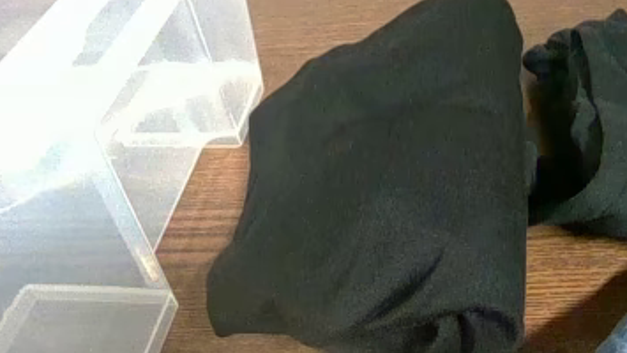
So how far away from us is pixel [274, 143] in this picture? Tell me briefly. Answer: In this image, the depth of pixel [274, 143] is roughly 27.9 cm.
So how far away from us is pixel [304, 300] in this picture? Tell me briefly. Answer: In this image, the depth of pixel [304, 300] is roughly 20.2 cm.
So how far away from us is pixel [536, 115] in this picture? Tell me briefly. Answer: In this image, the depth of pixel [536, 115] is roughly 30.4 cm.
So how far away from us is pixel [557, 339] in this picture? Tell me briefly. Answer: In this image, the depth of pixel [557, 339] is roughly 21.9 cm.
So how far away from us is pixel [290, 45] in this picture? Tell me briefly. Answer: In this image, the depth of pixel [290, 45] is roughly 40.5 cm.
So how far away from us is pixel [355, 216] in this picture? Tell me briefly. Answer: In this image, the depth of pixel [355, 216] is roughly 20.8 cm.
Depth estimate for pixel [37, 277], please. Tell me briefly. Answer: The camera sees pixel [37, 277] at a depth of 20.6 cm.
